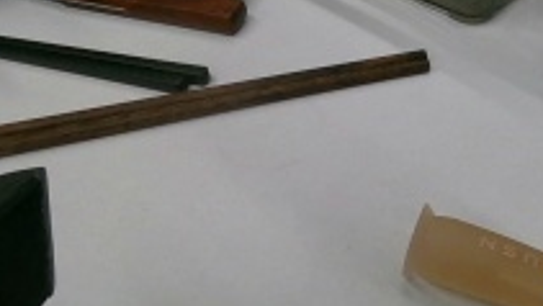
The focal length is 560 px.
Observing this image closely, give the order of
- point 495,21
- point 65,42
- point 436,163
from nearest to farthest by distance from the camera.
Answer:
point 436,163
point 495,21
point 65,42

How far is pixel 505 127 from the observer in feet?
0.63

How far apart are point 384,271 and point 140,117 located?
0.349ft

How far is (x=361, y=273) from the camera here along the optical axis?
0.16 meters

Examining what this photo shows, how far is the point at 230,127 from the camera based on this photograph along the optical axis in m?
0.20

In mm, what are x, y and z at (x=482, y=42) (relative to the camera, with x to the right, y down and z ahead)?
(84, -44, 223)

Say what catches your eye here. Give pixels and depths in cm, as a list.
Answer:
- pale handle (487, 268): 14.6 cm

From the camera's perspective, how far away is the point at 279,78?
0.21 metres

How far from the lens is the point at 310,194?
0.593ft

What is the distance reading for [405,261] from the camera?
157 millimetres

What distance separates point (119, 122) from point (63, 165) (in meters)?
0.03

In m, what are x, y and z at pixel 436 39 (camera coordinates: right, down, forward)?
(0.066, -0.046, 0.227)

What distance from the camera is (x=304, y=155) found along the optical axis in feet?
0.63

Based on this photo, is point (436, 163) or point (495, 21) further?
point (495, 21)

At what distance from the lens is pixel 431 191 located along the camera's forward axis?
0.18 meters

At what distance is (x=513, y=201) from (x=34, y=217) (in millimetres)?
140

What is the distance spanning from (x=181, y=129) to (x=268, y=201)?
4.9 cm
